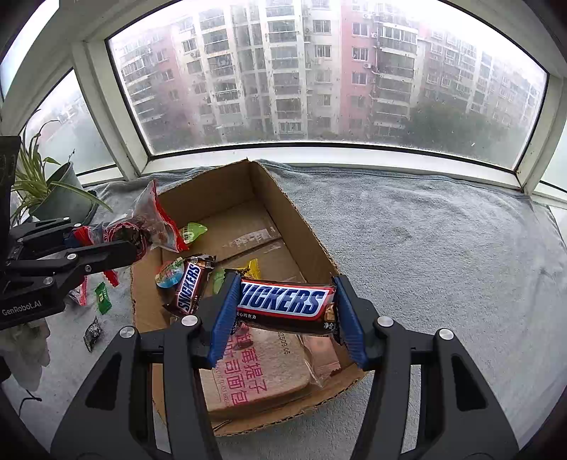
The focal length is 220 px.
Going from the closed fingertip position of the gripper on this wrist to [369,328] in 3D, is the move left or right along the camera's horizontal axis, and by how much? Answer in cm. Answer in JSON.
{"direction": "right", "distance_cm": 3.0}

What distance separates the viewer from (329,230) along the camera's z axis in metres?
0.261

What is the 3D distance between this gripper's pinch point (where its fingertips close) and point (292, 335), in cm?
4.8

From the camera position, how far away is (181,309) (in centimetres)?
18.9

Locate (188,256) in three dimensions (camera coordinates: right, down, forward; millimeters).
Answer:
(-110, 37, 230)

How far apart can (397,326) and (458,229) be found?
269 millimetres

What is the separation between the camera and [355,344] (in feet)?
0.233

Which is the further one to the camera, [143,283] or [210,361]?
[143,283]

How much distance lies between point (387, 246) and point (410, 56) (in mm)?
272

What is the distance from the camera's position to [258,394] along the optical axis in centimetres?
11.9

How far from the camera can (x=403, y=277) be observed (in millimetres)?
211

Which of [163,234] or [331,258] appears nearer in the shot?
[163,234]

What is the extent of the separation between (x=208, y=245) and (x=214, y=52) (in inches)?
10.82

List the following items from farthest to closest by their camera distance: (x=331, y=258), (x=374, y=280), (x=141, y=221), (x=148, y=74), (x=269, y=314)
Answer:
(x=148, y=74) > (x=374, y=280) > (x=331, y=258) > (x=141, y=221) > (x=269, y=314)

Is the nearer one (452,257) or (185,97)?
(452,257)

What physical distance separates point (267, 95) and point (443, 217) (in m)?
0.315

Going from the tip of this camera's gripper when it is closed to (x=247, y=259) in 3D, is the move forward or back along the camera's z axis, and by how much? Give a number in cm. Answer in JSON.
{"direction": "forward", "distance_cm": 11.0}

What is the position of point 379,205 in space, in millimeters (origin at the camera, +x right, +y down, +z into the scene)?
(129, -25, 280)

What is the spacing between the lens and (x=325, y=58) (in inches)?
9.14

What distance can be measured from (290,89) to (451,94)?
263mm

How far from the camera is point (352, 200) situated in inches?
11.42

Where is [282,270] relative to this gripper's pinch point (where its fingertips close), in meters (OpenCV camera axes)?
(-0.003, 0.013, 0.099)

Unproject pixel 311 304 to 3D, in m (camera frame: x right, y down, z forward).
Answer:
(0.013, 0.039, 0.100)

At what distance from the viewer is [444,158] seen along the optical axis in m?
0.314

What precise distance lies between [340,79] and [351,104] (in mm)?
44

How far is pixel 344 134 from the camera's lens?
326mm

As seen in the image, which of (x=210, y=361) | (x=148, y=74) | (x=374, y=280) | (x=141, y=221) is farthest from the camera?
(x=148, y=74)
